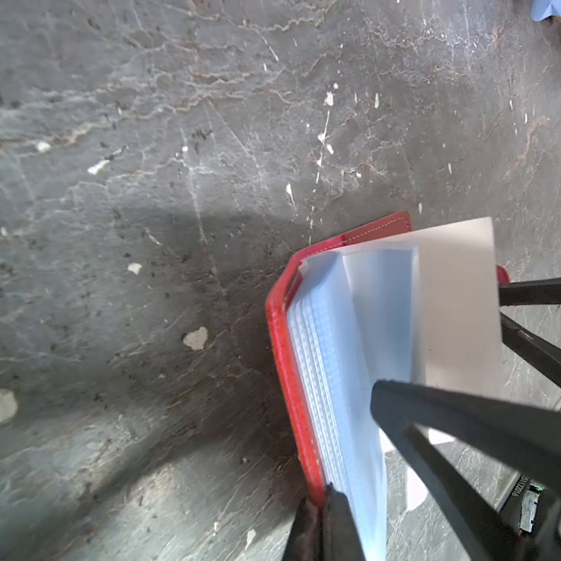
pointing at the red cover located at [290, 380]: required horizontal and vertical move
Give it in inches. left 0.3 and up 1.3
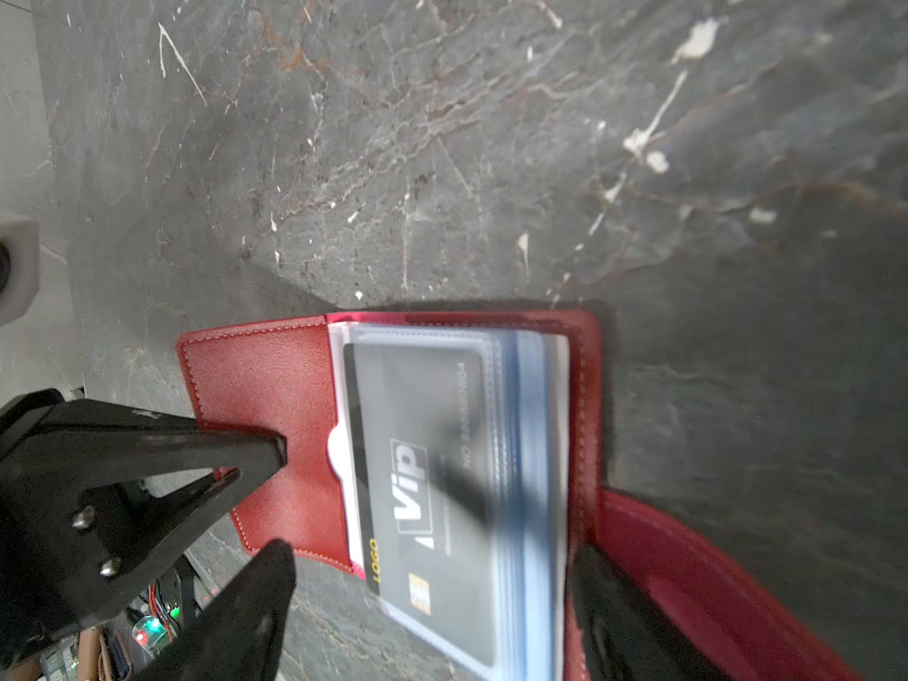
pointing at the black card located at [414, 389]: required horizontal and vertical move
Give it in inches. left 0.2 and up 1.0
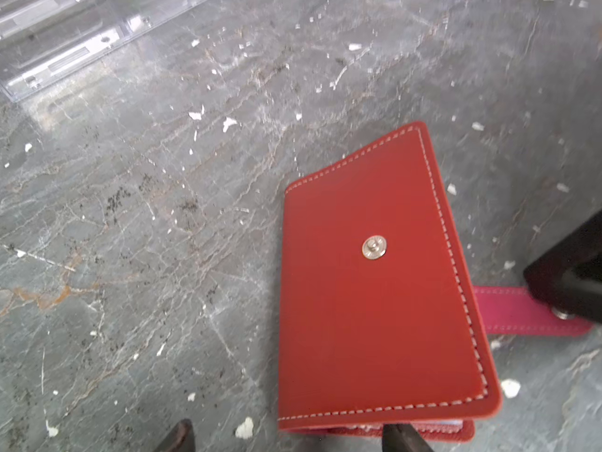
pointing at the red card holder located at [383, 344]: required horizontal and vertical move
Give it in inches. right 1.2 and up 0.8
